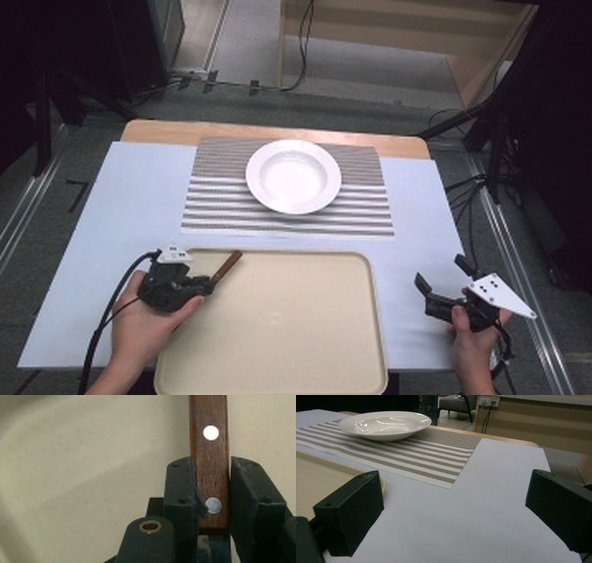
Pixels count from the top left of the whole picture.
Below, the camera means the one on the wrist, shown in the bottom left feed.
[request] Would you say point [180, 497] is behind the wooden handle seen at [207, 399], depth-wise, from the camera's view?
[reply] no
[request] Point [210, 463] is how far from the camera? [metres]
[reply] Depth: 0.096 metres.
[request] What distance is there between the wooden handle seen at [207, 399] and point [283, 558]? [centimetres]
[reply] Roughly 5.8 centimetres in a straight line.
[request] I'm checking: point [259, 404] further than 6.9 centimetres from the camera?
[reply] yes
